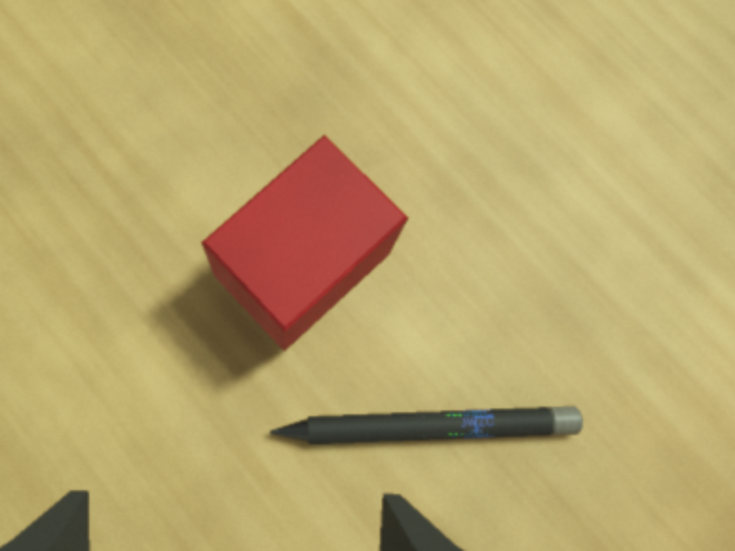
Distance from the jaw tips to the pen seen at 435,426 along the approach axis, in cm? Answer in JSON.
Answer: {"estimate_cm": 8.4}
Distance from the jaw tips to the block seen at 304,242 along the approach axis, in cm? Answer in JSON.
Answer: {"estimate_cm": 7.2}
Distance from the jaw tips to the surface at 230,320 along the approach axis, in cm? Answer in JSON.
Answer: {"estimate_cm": 11.0}
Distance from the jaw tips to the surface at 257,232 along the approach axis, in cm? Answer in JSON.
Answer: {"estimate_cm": 7.3}
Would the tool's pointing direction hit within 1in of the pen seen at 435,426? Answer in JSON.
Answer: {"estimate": false}
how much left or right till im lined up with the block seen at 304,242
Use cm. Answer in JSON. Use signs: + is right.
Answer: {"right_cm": 2.0}
